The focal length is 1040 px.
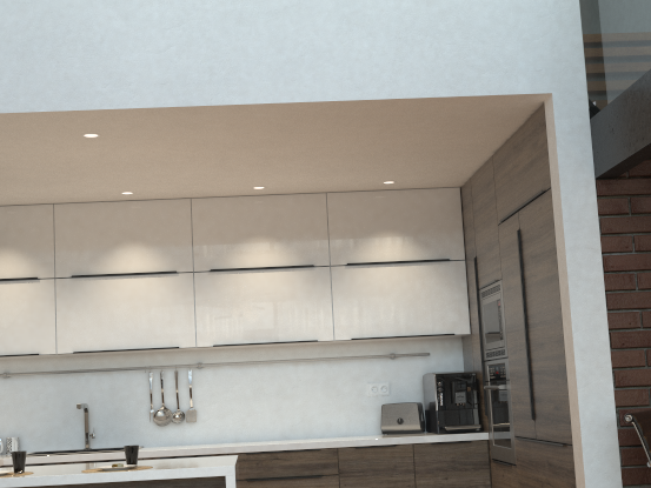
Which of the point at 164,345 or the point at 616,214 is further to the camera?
the point at 164,345

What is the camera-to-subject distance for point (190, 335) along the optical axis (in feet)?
21.2

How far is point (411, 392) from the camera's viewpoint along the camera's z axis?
682 cm

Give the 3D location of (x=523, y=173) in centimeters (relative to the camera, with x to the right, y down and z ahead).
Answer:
(98, -35, 520)

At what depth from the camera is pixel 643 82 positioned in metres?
4.02

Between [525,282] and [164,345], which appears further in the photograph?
[164,345]

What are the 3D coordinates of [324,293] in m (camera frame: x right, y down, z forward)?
(-0.01, 0.31, 6.56)

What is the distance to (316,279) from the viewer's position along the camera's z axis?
6570 millimetres

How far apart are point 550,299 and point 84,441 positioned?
3.31m

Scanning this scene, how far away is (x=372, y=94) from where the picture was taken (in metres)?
4.61

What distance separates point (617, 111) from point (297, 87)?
136 cm

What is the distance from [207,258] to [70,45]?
224 centimetres

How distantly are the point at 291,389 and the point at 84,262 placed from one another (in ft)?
5.11

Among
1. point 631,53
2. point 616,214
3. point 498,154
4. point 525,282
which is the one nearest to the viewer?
point 631,53

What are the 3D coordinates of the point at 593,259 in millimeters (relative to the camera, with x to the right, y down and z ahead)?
(1167, 67, 4568)

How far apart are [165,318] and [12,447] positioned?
1.27 m

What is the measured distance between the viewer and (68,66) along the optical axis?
4.54 m

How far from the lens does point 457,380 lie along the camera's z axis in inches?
252

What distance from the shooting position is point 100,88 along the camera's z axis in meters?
4.53

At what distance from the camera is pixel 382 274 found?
660 centimetres

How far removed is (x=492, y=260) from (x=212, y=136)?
1.82 metres

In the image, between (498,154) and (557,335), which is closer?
(557,335)

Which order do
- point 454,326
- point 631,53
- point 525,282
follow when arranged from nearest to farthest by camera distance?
point 631,53, point 525,282, point 454,326
